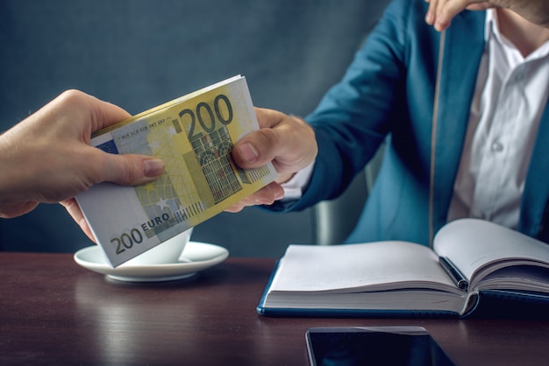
the 200 euro banknote at (183, 175) longest dimension:
6.8 inches
the white saucer longest dimension:
5.4 inches
